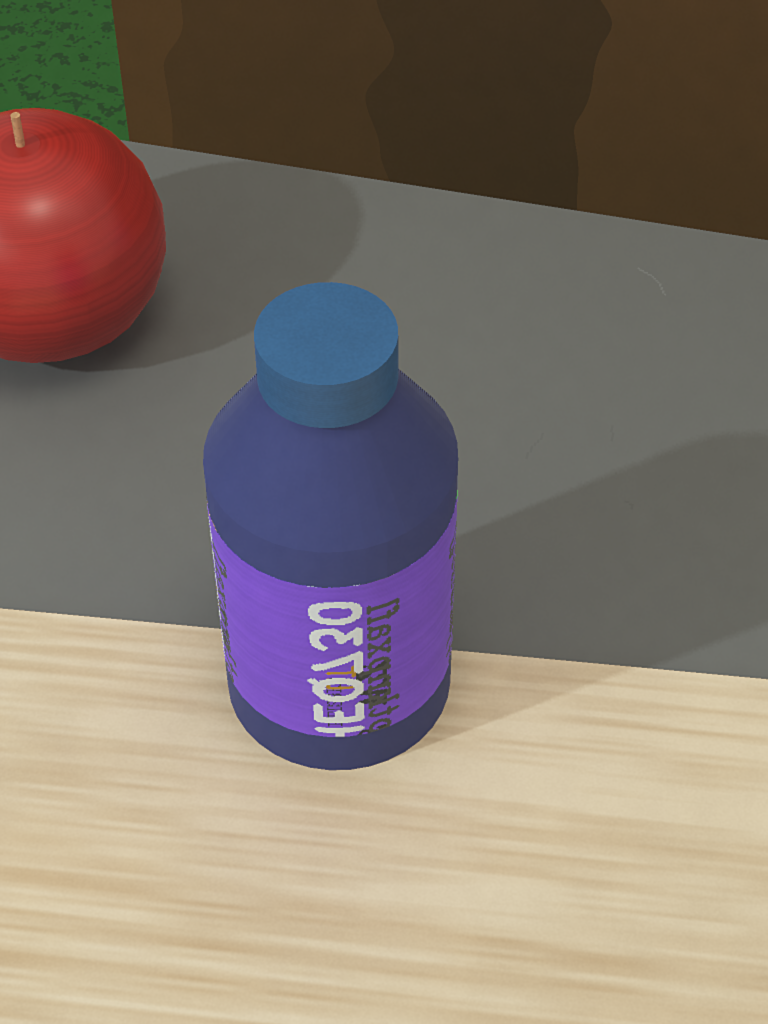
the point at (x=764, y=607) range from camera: 534 millimeters
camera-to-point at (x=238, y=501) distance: 437 millimeters
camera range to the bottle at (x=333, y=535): 432 millimeters
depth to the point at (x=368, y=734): 488 millimeters
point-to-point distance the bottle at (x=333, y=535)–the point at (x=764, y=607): 152 millimeters
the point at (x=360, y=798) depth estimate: 494 millimeters
